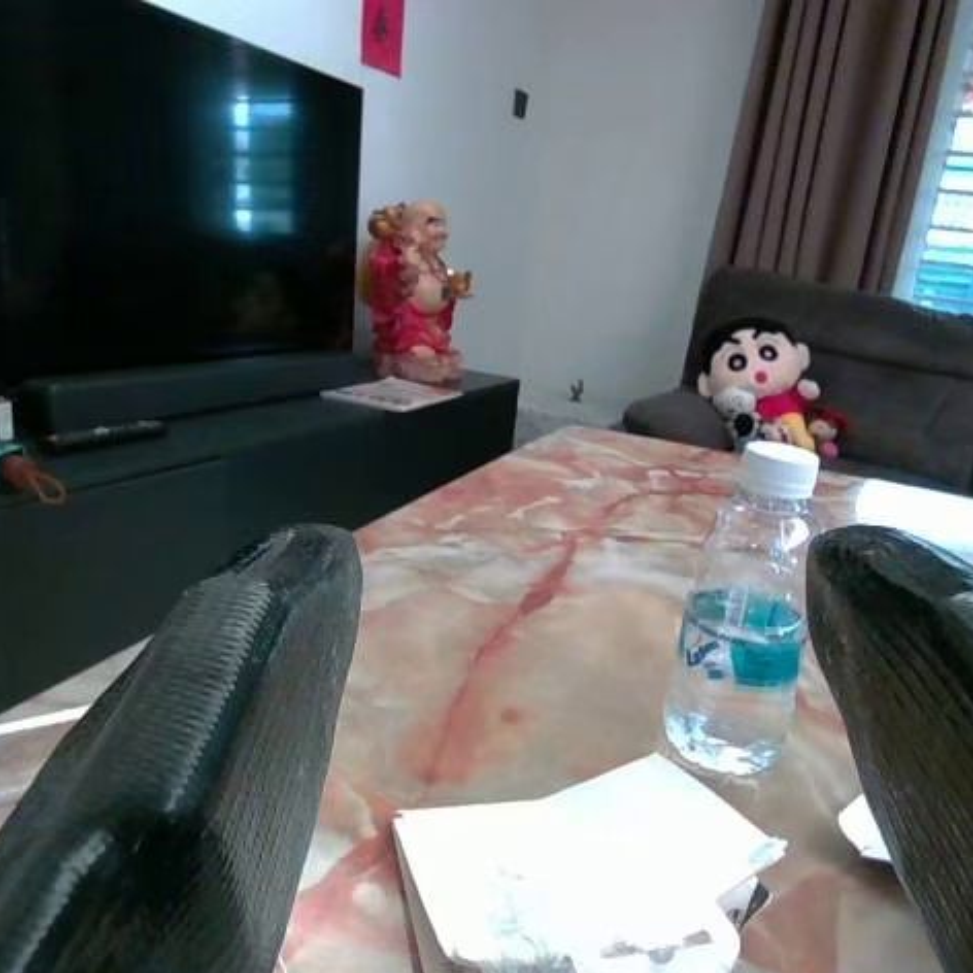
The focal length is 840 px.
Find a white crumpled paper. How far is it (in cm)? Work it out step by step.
Pixel: (580, 877)
Edge pixels: (412, 917), (783, 852)
Apparent span = sqrt((783 - 412)**2 + (917 - 852)**2) = 377 px
Real span ~ 11.1 cm
Distance from the camera = focal length * real span / apparent span = 840 * 11.1 / 377 = 24.7 cm
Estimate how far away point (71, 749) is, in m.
0.062
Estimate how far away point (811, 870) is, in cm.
29.2
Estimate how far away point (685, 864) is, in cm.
25.2
